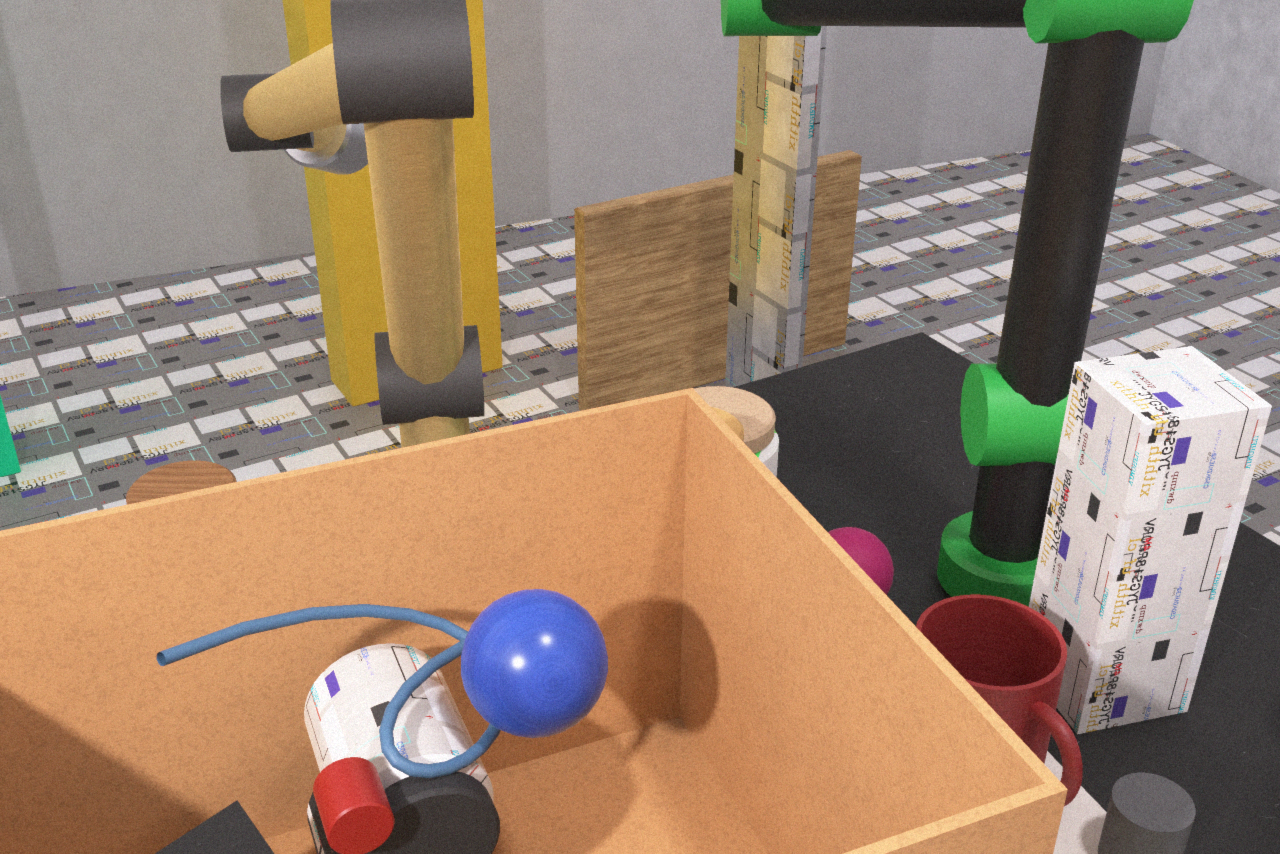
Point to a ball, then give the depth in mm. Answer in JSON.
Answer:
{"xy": [534, 663], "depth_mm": 566}

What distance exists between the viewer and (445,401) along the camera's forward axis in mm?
891

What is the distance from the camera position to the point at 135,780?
26.39 inches

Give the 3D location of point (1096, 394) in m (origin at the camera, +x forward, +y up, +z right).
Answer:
(0.728, 0.017, 0.243)

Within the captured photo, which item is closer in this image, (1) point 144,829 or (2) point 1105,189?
(1) point 144,829

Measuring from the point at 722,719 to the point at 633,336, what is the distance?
1.950 meters

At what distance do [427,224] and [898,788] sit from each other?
40.4 centimetres

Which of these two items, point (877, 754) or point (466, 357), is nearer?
point (877, 754)

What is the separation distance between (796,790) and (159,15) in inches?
110.61

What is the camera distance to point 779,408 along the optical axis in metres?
1.121

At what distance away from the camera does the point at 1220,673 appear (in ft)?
2.763

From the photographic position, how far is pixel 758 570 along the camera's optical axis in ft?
2.137

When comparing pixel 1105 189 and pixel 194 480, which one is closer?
pixel 1105 189

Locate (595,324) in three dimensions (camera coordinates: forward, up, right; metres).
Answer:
(2.597, 0.195, -0.085)

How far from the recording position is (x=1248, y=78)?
378.2 centimetres

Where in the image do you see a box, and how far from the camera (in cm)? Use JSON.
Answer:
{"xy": [1143, 528], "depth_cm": 72.4}

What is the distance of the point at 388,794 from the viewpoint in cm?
56.7

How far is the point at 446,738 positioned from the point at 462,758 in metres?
0.018

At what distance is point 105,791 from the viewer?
0.666 meters
